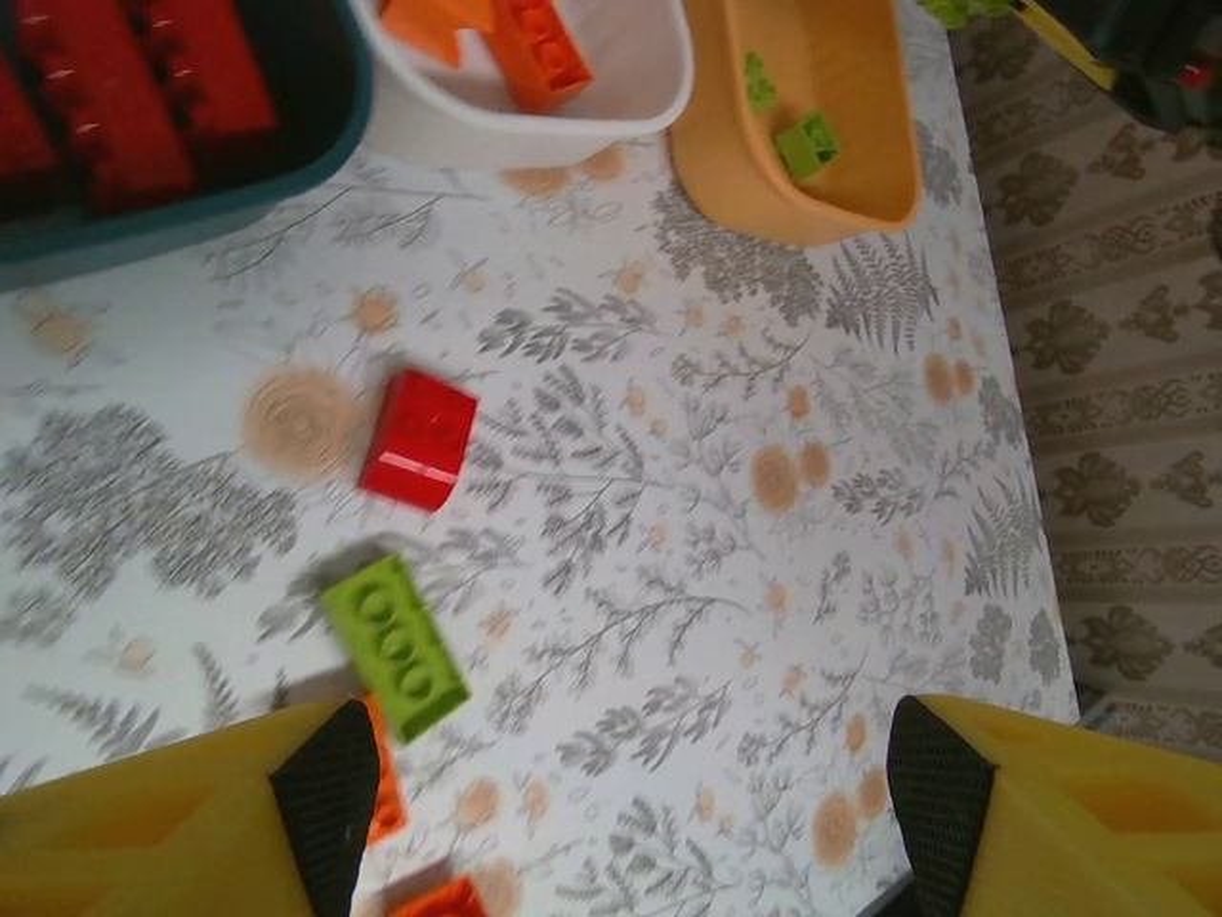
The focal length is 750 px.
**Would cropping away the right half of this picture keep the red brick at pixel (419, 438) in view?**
Yes

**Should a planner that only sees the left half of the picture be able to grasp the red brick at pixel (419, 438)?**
Yes

